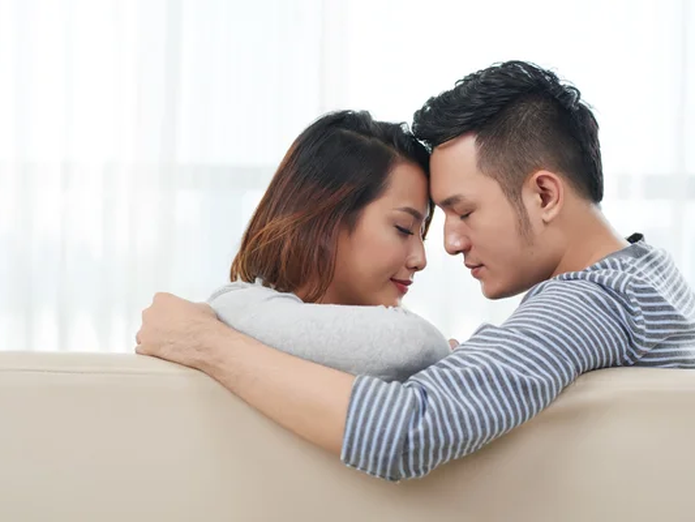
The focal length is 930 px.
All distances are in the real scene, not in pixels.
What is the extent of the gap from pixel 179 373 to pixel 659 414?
1.83 ft

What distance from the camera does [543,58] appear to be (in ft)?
12.1

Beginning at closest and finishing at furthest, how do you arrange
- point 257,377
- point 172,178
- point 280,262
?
1. point 257,377
2. point 280,262
3. point 172,178

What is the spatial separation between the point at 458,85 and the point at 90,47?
8.02 feet

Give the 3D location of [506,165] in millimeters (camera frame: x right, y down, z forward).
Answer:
(267, -161, 1567)

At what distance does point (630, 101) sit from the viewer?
3685 millimetres

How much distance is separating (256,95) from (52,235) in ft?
3.23

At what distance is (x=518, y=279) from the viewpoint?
160 cm

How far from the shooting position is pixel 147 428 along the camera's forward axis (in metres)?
1.09

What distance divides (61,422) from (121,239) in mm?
2648

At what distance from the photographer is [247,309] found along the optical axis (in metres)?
1.26

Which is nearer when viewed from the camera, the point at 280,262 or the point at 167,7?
the point at 280,262

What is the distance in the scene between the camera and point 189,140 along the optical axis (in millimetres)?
3683

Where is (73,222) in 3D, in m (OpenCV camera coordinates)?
(-1.09, -0.15, 3.70)

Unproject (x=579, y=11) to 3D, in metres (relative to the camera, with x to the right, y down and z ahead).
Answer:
(0.92, -0.99, 3.68)

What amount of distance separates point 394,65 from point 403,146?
203 cm

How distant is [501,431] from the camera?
1.04 meters

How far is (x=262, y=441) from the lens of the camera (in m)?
1.09

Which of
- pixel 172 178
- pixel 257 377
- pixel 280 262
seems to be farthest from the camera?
pixel 172 178

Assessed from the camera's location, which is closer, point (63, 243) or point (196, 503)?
point (196, 503)

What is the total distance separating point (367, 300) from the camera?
173 cm

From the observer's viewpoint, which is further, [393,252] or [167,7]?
[167,7]

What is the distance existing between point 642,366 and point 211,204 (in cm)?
261
